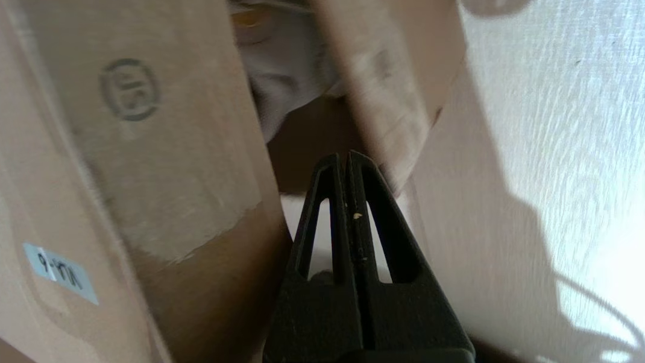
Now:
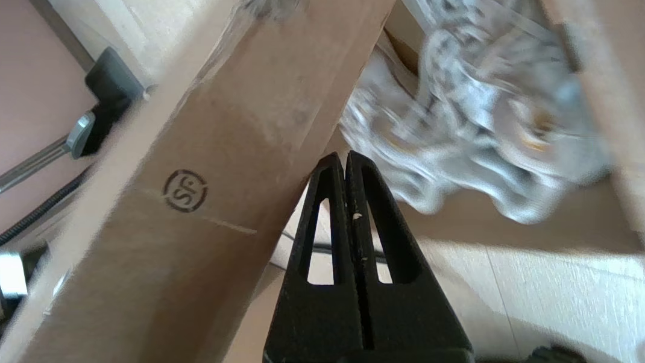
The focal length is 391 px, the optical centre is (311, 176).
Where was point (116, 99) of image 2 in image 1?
out of view
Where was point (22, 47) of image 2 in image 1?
out of view
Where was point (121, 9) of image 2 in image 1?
out of view
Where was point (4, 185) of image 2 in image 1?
out of view
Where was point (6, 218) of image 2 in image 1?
out of view
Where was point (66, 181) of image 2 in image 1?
out of view
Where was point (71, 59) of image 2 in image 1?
out of view
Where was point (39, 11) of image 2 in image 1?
out of view
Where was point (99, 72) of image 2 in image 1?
out of view
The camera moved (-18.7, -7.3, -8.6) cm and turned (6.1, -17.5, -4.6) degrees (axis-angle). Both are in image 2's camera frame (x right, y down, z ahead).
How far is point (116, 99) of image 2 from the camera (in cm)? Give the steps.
In image 1: out of view, so can't triangulate
Estimated depth ≈ 121.8 cm
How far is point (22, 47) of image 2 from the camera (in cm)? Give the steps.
In image 1: out of view, so can't triangulate
Estimated depth ≈ 117.8 cm
